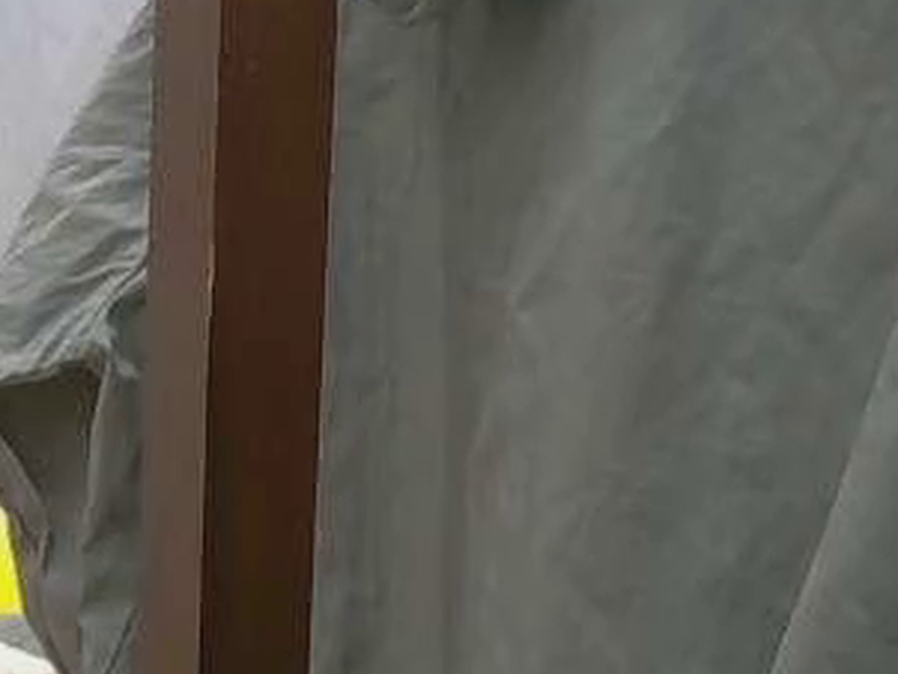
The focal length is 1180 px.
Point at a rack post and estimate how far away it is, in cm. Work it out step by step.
Position in the image: (240, 275)
Edges: (153, 303), (323, 310)
Size in the image = √((323 - 153)² + (310 - 303)²) = 170 px
Actual size ≈ 4.5 cm
Distance from the camera = focal length · actual size / size in the image = 1180 · 4.5 / 170 = 31.2 cm
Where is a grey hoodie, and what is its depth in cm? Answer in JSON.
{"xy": [756, 305], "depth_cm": 25.5}
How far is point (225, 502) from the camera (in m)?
0.31
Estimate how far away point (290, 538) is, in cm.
32.1
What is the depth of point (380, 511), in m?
0.36
